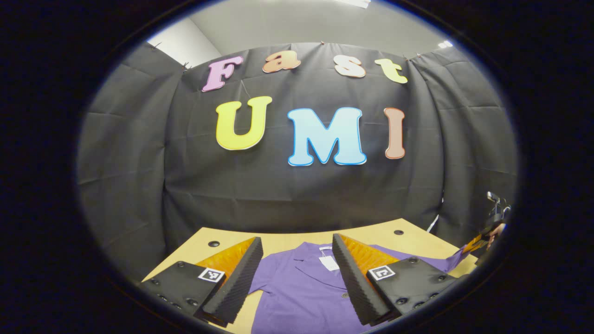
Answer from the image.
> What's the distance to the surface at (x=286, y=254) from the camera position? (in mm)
474
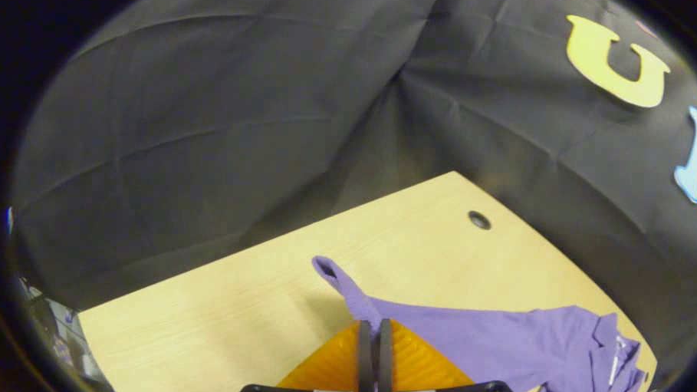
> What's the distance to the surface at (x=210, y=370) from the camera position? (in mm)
134
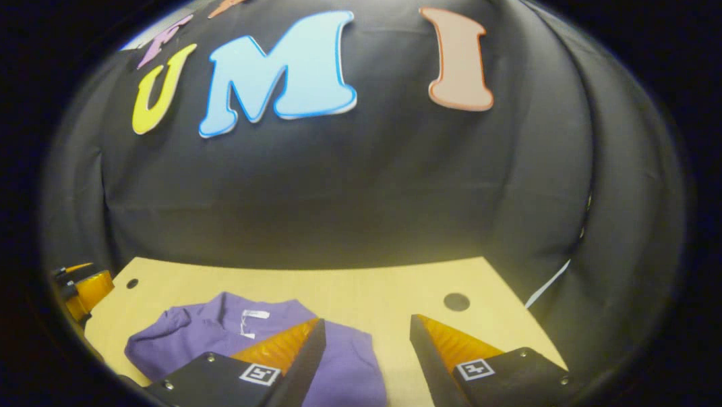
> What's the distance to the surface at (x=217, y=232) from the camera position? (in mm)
431
